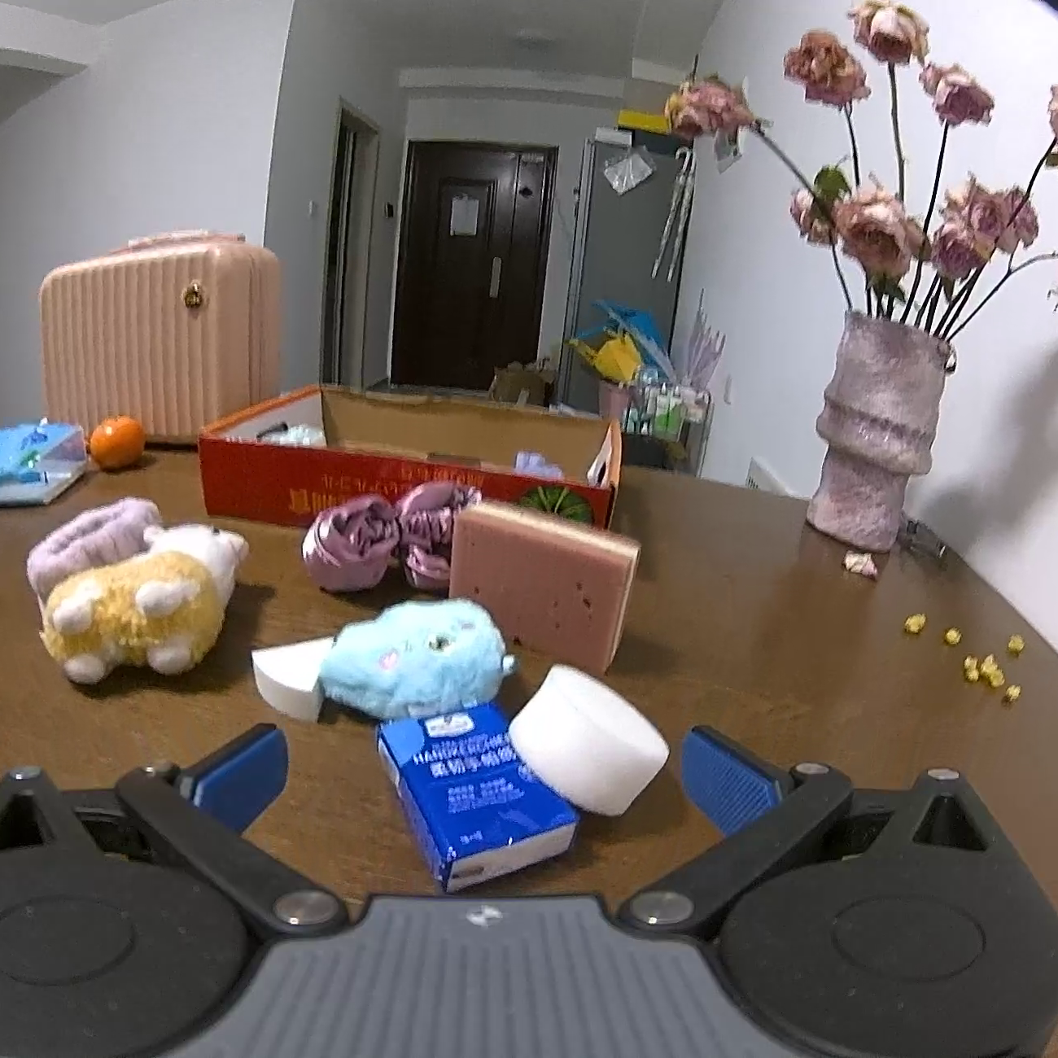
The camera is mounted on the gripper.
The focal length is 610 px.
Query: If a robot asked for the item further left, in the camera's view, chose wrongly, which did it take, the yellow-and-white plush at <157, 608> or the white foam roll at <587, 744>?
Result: the white foam roll
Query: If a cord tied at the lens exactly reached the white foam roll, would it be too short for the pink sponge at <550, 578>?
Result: yes
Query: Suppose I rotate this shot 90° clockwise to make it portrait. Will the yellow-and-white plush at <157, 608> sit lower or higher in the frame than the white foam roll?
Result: higher
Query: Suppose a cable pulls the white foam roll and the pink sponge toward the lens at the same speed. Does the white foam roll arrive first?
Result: yes
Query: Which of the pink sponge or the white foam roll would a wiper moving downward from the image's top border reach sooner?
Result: the pink sponge
